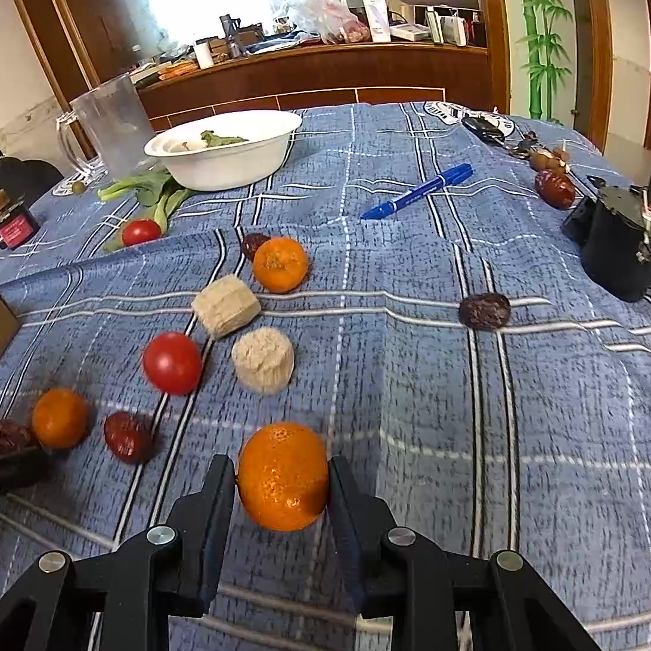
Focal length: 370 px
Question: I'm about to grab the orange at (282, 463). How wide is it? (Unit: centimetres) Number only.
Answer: 2.7

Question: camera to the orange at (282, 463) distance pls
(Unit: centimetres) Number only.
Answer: 10.3

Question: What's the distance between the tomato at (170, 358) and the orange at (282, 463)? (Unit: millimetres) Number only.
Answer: 90

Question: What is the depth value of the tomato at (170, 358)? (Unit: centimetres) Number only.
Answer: 17.0

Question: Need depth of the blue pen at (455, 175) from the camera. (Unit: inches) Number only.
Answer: 9.8

